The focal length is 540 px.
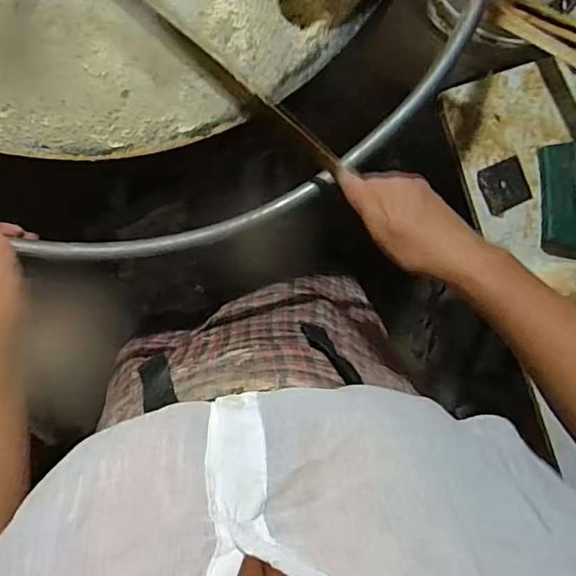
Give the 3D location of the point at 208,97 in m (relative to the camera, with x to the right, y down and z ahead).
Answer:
(-0.072, -0.171, 0.467)

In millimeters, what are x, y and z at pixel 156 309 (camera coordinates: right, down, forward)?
(-322, 51, 1315)

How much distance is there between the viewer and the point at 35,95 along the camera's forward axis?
0.45 meters

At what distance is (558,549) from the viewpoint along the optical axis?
231mm

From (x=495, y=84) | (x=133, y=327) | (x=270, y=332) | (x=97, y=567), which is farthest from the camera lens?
(x=133, y=327)

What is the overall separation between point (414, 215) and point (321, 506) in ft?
0.86

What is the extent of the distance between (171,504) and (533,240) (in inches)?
24.38

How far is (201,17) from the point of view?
45.7 centimetres

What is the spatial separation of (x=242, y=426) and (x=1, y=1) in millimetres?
421

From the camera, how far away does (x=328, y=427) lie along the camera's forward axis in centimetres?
25.6

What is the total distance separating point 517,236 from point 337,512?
57.2 cm

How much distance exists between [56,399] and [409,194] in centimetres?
105.8

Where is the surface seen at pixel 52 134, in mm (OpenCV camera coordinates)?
(-209, -136, 457)

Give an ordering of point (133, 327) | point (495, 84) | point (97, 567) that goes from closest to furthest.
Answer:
point (97, 567) → point (495, 84) → point (133, 327)

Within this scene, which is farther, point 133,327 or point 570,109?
point 133,327

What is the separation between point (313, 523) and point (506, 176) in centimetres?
58.8

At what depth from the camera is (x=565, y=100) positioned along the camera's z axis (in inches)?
27.77

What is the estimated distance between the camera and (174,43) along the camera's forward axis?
458 mm

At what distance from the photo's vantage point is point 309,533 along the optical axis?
23.1 cm

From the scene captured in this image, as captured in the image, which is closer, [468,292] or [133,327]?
[468,292]

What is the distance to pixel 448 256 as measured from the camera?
0.42 meters

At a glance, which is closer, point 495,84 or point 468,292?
point 468,292

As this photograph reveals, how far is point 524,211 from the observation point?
71.1 cm
